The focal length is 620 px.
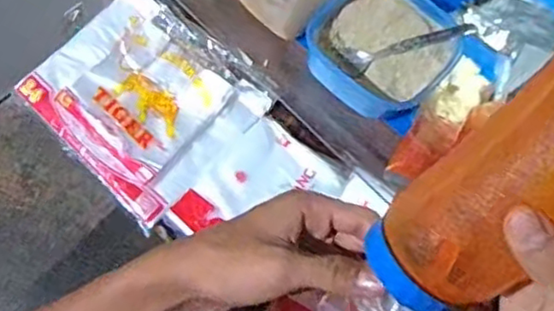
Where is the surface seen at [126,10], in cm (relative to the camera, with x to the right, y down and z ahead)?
(-19.4, -18.7, 77.1)

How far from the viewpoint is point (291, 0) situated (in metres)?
0.57

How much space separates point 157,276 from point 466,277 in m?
0.18

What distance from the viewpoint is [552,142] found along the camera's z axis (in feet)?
1.01

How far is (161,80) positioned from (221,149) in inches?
4.66

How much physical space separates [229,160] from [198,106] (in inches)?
2.90

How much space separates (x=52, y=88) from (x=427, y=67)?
1.409 ft

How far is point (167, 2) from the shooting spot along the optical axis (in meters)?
0.76

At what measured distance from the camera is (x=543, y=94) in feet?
1.03

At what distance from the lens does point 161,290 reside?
0.39 meters

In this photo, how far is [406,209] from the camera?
1.192 feet

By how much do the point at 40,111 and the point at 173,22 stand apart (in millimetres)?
202

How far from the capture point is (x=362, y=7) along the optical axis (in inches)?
24.07

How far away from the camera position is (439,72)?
600 millimetres

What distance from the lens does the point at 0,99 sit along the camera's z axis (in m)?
1.57

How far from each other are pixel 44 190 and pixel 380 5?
3.963 feet

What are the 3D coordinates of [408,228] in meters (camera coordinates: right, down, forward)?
(0.067, 0.038, 0.358)

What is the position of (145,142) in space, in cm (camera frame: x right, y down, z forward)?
(-15.4, -1.5, 70.8)
